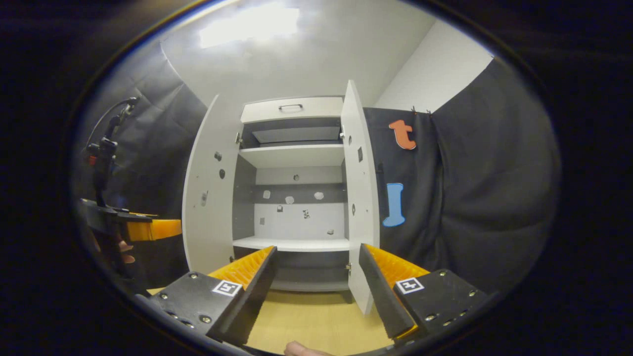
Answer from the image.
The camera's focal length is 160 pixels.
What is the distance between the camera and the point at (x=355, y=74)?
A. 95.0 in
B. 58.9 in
B
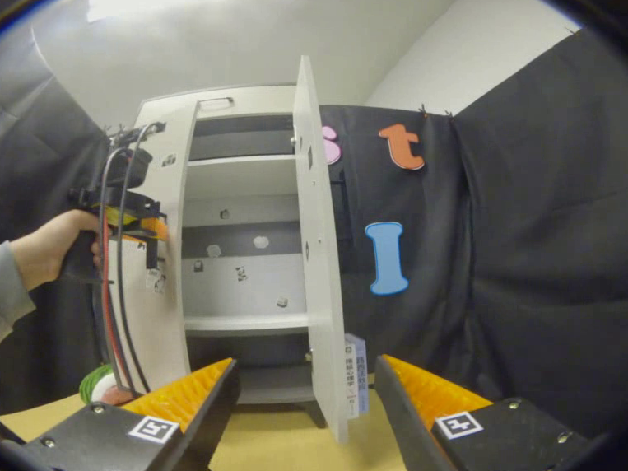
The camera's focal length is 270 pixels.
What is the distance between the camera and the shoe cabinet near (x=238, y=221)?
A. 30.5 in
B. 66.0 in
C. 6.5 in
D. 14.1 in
A
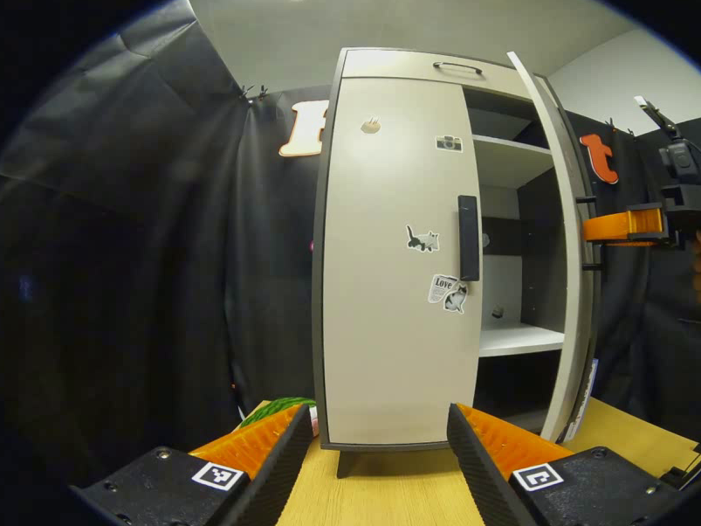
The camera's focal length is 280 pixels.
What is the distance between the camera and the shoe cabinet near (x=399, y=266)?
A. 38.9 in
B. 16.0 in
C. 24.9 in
B
